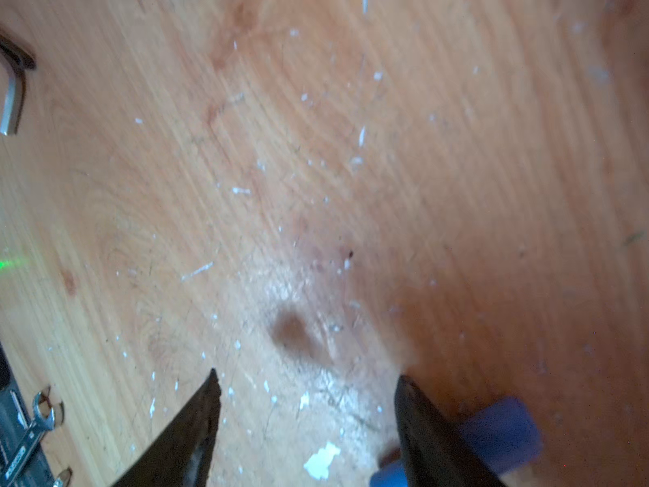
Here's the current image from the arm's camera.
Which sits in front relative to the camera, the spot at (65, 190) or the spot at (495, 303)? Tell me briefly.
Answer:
Going with the spot at (495, 303).
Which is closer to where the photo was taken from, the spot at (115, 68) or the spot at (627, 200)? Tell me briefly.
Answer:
Looks like the spot at (627, 200).
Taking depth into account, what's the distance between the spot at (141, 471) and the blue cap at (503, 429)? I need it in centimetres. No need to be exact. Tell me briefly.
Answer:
Close to 10 cm.
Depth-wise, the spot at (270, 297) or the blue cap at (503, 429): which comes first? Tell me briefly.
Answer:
The blue cap at (503, 429), it seems.
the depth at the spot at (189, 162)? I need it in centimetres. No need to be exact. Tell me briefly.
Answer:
Estimated at 12 cm.
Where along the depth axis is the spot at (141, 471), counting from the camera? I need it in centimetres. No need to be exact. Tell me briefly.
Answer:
About 6 cm from the camera.
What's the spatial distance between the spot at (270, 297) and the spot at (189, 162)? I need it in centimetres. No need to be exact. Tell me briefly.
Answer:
The distance is about 7 cm.
